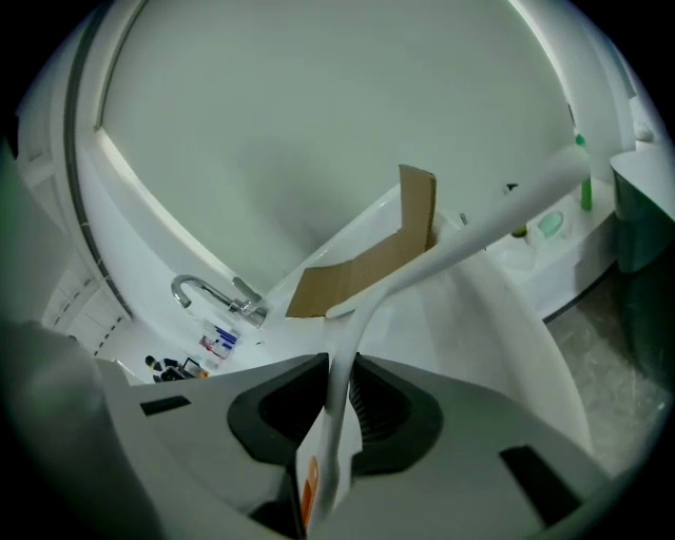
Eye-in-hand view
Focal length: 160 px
how far between the surface at (361, 130) and the surface at (365, 217)
(in m) Answer in JSON. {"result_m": 0.274}
Estimate how far from the lens the surface at (355, 197) is. (in m) Answer in JSON. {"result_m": 0.442}
Need the farther of the surface at (380, 259) and the surface at (365, 217) from the camera. Answer in JSON. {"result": "surface at (365, 217)"}
Checking: how far is the surface at (344, 280) from my camera right now in m? Answer in JSON. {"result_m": 0.269}
Checking: how far is the surface at (344, 280) from the surface at (355, 197) in m? Answer in JSON. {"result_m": 0.292}
depth of the surface at (245, 325)
(in m) Answer in JSON. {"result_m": 0.587}
